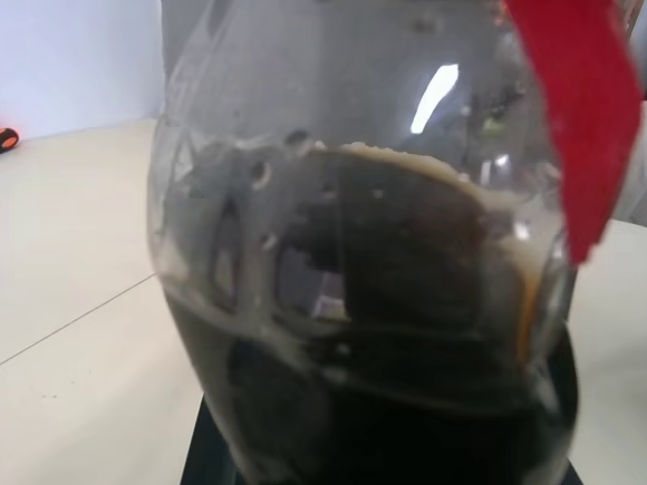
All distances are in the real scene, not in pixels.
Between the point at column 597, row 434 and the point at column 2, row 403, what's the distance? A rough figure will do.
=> 322 mm
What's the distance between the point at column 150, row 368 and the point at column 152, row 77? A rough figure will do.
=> 716 mm
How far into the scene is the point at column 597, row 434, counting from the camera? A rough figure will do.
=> 247 mm
